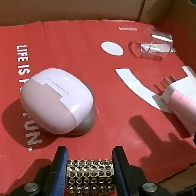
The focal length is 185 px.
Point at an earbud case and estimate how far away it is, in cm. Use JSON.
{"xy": [57, 105], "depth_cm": 11.9}
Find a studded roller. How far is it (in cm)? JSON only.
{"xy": [89, 177], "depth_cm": 10.3}
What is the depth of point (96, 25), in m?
0.270
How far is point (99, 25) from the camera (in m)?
0.272
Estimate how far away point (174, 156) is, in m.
0.159
